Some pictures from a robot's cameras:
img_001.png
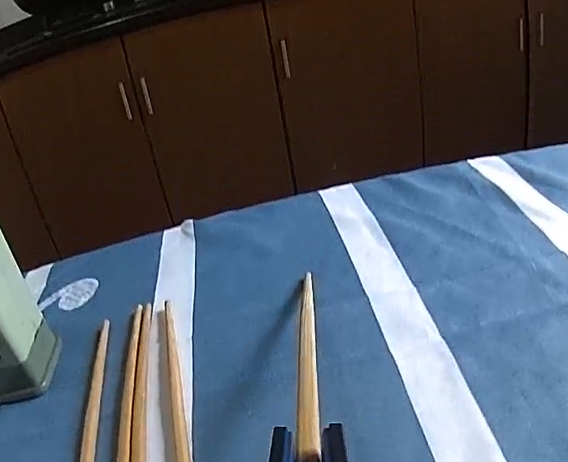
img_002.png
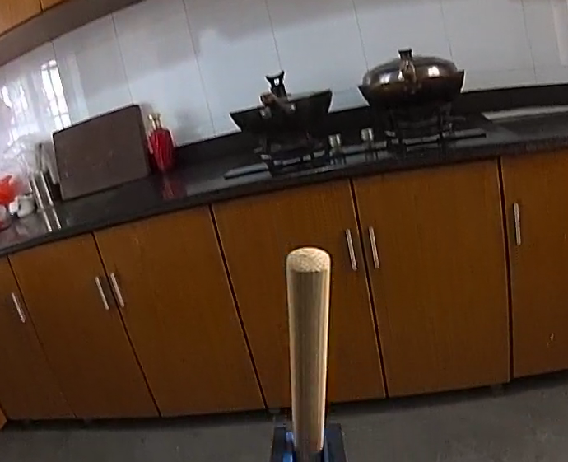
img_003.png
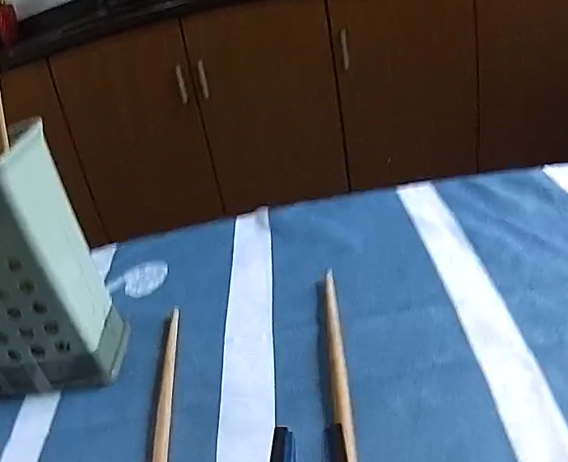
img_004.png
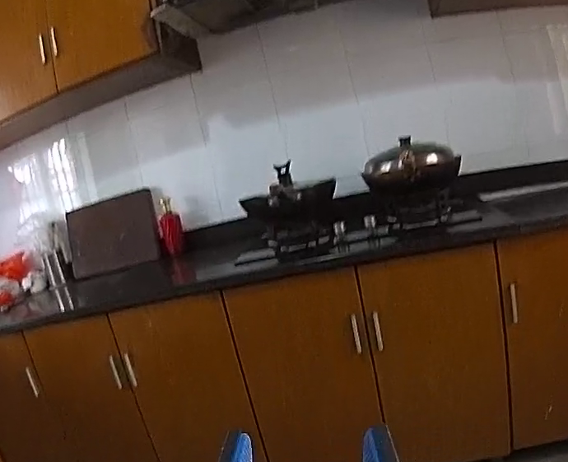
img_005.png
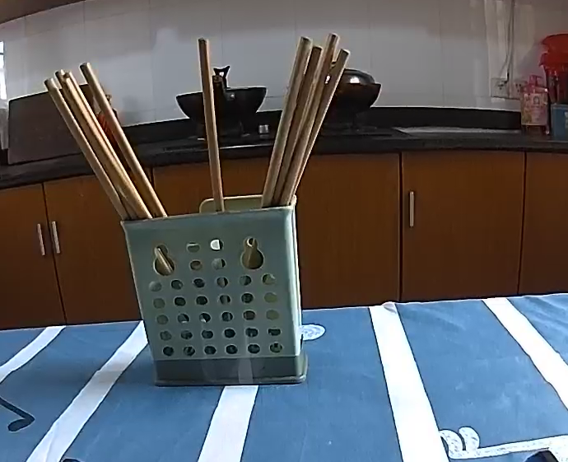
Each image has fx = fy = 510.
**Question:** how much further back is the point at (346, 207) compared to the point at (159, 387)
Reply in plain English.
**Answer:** The point at (346, 207) is 1.13 metres farther back.

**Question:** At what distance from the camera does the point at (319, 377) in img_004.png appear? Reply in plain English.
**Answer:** 1.39 metres, roughly.

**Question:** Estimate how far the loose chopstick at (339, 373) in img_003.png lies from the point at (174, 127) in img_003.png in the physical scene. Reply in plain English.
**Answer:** Just about 1.24 metres.

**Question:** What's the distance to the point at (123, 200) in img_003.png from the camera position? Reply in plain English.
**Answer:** Its depth is about 1.47 metres.

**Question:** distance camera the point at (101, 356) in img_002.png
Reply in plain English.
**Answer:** About 1.57 metres.

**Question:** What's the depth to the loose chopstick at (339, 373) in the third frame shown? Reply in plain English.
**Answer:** That's 0.24 metres.

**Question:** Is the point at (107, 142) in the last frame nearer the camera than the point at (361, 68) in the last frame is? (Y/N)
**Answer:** Y

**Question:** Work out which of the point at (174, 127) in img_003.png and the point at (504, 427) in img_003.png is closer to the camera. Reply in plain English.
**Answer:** The closer one is the point at (504, 427) in img_003.png.

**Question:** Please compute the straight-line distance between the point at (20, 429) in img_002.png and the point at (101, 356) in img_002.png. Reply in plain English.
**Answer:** It's about 0.67 metres.

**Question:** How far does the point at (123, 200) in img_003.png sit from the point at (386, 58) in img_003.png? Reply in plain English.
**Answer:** approx 0.85 metres

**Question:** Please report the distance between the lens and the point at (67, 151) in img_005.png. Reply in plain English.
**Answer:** Looks like 2.00 metres.

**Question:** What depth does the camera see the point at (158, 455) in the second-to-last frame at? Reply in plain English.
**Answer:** About 1.53 metres.

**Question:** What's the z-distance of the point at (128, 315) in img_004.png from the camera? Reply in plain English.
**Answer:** 1.46 metres, roughly.

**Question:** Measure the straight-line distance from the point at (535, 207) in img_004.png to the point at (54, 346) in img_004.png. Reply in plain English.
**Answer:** About 1.57 metres, straight-line.

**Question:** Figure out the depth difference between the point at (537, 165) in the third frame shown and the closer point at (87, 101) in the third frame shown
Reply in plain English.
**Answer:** Looks like 0.21 metres.

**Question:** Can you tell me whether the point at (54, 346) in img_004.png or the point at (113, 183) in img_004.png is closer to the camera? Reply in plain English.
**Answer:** The point at (54, 346) in img_004.png is closer to the camera.

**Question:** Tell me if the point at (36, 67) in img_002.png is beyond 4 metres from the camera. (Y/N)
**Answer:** N

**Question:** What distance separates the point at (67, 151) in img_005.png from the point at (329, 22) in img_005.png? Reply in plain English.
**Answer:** 1.19 metres

